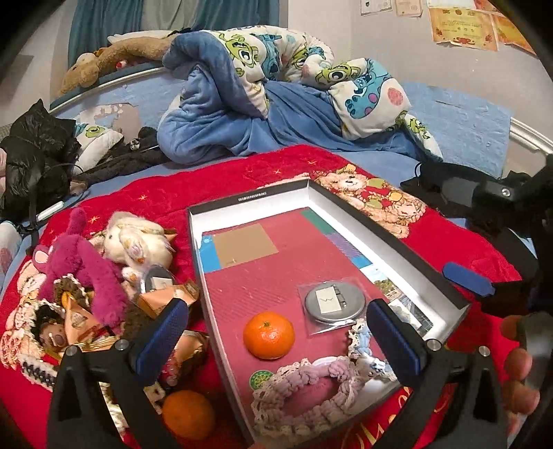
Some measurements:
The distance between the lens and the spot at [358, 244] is 26 centimetres.
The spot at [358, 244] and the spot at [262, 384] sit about 21 centimetres from each other.
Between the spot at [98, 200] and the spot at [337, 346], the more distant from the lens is the spot at [98, 200].
